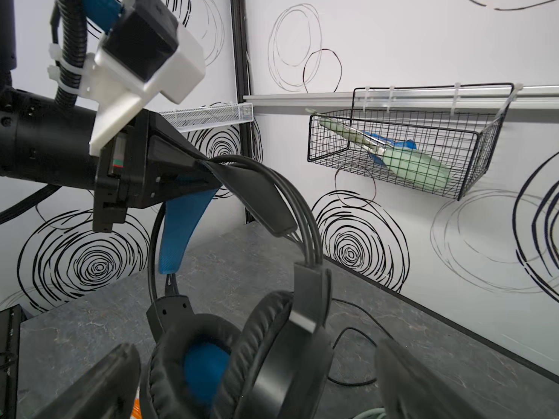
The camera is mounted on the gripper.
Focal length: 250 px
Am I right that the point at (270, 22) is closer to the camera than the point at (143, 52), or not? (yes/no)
no

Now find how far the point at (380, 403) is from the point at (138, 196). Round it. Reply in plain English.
The distance from the point at (138, 196) to the point at (380, 403) is 0.47 m.

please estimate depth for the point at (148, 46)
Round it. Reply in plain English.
The point at (148, 46) lies at roughly 0.12 m from the camera.

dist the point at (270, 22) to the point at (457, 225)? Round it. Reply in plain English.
From the point at (270, 22) to the point at (457, 225) it is 0.68 m.

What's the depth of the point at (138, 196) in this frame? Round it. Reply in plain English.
The camera is separated from the point at (138, 196) by 0.19 m.

